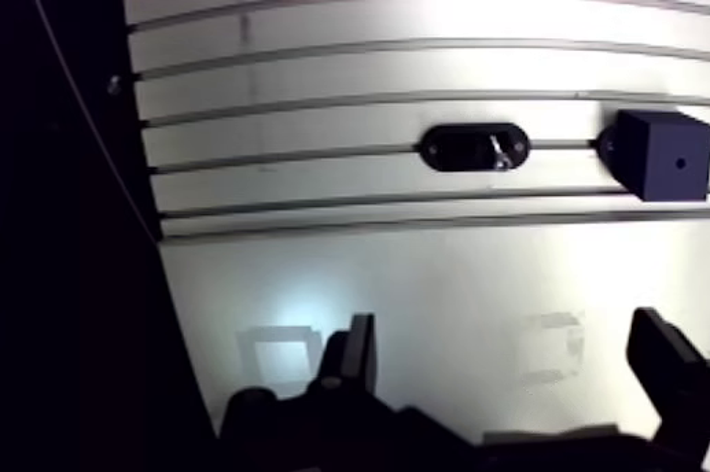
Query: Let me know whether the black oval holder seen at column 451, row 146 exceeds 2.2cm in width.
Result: Yes
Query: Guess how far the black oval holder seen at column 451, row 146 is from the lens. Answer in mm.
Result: About 480mm.
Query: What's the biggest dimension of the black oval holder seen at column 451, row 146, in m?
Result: Roughly 0.110m at its longest.
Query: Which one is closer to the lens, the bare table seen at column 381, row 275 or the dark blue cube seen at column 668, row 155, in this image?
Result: That's the dark blue cube.
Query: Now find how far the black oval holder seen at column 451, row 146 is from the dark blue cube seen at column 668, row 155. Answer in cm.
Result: It's about 20.3cm.
